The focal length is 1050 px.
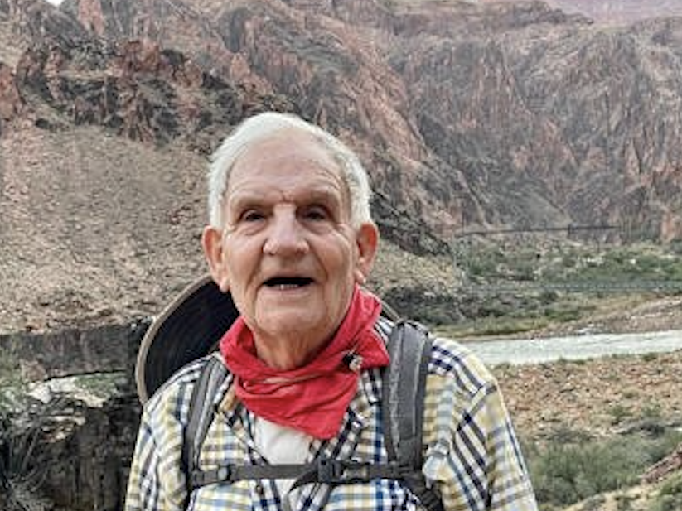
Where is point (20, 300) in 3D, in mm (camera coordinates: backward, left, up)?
(-56331, 16641, -2440)

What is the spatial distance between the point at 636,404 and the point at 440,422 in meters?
27.3

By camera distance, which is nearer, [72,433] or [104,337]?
[72,433]

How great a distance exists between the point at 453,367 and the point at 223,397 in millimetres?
405

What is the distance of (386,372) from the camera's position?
175 centimetres

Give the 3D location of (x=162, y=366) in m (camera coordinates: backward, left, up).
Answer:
(-2.16, 0.36, -0.23)

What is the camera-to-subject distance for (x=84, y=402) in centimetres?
1930

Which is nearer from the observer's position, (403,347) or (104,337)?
(403,347)

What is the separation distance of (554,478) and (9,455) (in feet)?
30.8

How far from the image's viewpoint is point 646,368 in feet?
114

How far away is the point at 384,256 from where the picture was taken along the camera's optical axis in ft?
236

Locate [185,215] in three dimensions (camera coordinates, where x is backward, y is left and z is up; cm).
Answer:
(-6671, 956, 235)

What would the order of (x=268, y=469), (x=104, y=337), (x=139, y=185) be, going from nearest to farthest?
(x=268, y=469)
(x=104, y=337)
(x=139, y=185)

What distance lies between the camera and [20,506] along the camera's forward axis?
53.9 feet

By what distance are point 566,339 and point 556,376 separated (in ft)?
52.2

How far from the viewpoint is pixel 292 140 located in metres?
1.87

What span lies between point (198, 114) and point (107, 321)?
82.1ft

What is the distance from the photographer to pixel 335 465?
5.45 ft

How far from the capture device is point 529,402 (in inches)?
1206

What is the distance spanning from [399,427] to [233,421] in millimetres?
310

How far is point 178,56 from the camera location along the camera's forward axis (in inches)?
3121

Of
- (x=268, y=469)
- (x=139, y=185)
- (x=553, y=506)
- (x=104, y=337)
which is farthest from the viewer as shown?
(x=139, y=185)

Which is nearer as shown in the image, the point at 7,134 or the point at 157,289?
the point at 157,289
